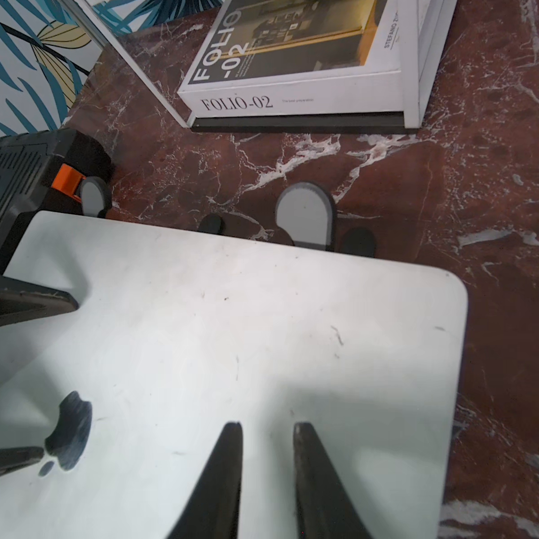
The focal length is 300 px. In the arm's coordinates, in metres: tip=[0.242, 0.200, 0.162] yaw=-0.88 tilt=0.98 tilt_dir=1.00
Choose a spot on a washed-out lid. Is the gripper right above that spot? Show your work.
Washed-out lid: pixel (214, 326)
Where the gripper would land: (282, 436)
Error right in the picture ≈ -0.031 m
Error up in the picture ≈ 0.039 m
Picture right, in the arm's axes = (cos(yaw), sin(yaw)) = (cos(-0.88), sin(-0.88)) = (0.637, -0.771)
Picture up, in the arm's axes = (-sin(yaw), cos(yaw)) = (0.771, 0.637)
Move = error right × picture right + error up × picture up = -0.031 × (0.637, -0.771) + 0.039 × (0.771, 0.637) = (0.010, 0.049) m
Goal = tip + move = (0.242, 0.200) + (0.010, 0.049) = (0.252, 0.249) m
Distance to move = √(0.010² + 0.049²) = 0.050 m
Lined up (within 0.02 m)? 0.050 ≥ 0.02, so no
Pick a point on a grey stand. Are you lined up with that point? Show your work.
Grey stand: pixel (305, 212)
Where the gripper would land: (282, 436)
Error right in the picture ≈ 0.012 m
Error up in the picture ≈ 0.086 m
Picture right, in the arm's axes = (cos(yaw), sin(yaw)) = (cos(-0.88), sin(-0.88)) = (0.637, -0.771)
Picture up, in the arm's axes = (-sin(yaw), cos(yaw)) = (0.771, 0.637)
Move = error right × picture right + error up × picture up = 0.012 × (0.637, -0.771) + 0.086 × (0.771, 0.637) = (0.074, 0.046) m
Goal = tip + move = (0.242, 0.200) + (0.074, 0.046) = (0.316, 0.246) m
Distance to move = √(0.074² + 0.046²) = 0.087 m
Lined up (within 0.02 m)? 0.087 ≥ 0.02, so no
